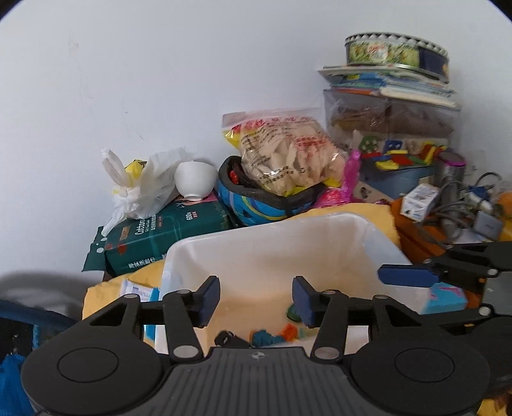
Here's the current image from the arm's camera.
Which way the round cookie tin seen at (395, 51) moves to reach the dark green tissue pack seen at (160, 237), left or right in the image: left.
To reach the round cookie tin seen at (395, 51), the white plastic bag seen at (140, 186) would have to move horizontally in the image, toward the right.
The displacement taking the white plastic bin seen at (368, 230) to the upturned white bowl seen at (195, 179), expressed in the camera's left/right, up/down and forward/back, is 27.3 cm to the left, 10.2 cm up and 17.5 cm forward.
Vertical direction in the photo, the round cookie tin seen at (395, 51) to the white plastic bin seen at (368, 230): down.
